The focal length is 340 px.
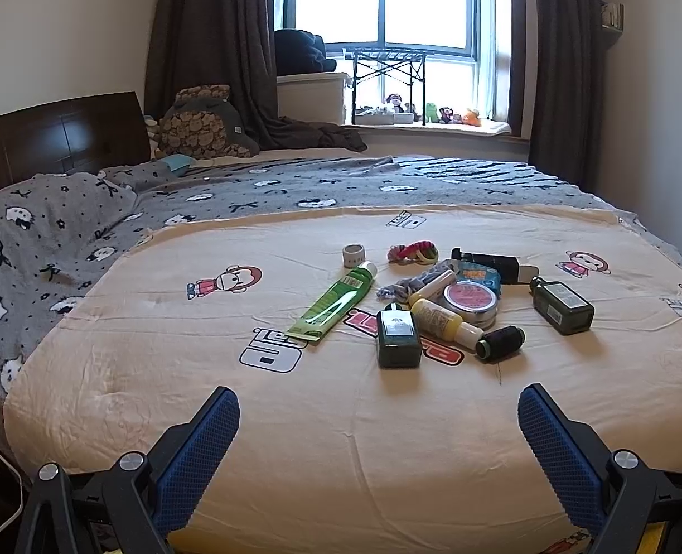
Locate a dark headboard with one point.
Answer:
[34,144]

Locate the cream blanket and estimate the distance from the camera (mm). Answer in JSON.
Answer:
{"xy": [324, 434], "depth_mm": 257}

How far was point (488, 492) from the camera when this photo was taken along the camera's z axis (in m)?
0.204

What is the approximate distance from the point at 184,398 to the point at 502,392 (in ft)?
0.984

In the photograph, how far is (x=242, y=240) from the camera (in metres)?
0.657

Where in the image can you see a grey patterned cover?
[46,244]

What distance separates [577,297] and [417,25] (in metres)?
2.560

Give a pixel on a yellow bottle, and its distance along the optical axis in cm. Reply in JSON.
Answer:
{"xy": [445, 321], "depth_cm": 34.1}

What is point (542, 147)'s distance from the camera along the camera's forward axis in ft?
5.048

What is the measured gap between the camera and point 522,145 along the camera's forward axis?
5.408 feet

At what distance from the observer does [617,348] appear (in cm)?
29.4

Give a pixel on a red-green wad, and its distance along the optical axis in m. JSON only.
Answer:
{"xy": [413, 253], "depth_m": 0.507}

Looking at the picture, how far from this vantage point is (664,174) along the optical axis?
103.3 cm

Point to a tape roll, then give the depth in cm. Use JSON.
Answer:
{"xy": [354, 255], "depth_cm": 50.7}

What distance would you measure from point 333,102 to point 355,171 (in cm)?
84.7

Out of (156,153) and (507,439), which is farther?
(156,153)

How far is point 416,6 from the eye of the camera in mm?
1949

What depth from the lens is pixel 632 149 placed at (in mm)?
1239

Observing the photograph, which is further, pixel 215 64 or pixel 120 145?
pixel 215 64

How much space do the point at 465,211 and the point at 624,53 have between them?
1.721 meters

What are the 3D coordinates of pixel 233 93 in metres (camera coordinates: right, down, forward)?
(-0.595, -0.977, 1.595)

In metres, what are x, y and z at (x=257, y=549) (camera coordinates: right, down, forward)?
(-0.076, 0.218, 0.209)

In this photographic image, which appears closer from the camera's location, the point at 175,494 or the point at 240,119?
the point at 175,494
